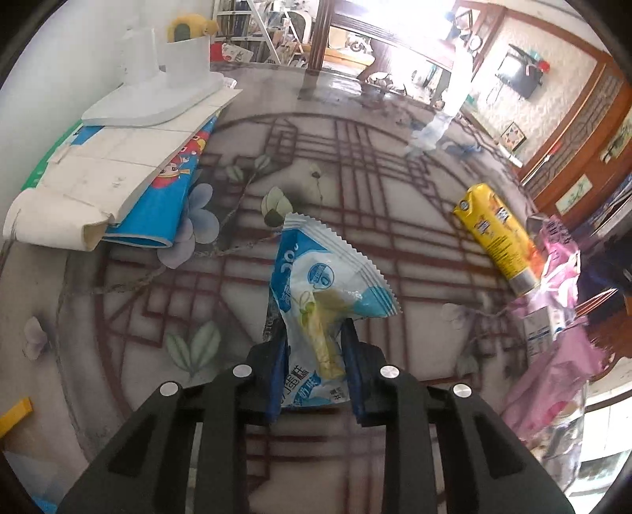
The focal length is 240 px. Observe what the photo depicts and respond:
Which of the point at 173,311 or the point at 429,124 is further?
the point at 429,124

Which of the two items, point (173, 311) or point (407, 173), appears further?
point (407, 173)

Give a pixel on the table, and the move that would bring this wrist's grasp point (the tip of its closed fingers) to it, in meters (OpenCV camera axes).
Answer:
(395, 222), offset (0.072, -0.075, 0.080)

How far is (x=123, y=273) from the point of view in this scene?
0.437 ft

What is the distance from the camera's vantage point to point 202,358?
12.5 centimetres

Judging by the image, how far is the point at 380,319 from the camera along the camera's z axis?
0.162m

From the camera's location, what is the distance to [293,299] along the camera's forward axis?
99mm

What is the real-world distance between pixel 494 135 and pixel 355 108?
9.241ft

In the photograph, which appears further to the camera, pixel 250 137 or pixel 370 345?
pixel 250 137

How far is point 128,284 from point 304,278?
12.9 cm

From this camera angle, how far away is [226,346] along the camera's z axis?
0.433 ft

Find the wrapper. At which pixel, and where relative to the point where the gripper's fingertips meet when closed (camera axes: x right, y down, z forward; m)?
(320,293), offset (0.002, -0.024, -0.032)

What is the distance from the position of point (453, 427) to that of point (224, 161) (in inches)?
9.62

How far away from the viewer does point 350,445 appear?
118 mm

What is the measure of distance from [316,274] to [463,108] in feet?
11.421

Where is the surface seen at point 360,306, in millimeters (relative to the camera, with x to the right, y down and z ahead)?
(19, 17, 102)

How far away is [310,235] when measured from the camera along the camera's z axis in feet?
0.353

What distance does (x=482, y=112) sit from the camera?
2.212 meters

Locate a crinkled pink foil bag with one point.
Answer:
(552, 382)

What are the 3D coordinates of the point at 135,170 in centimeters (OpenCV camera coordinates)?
(-14.4, -7.7, 14.2)
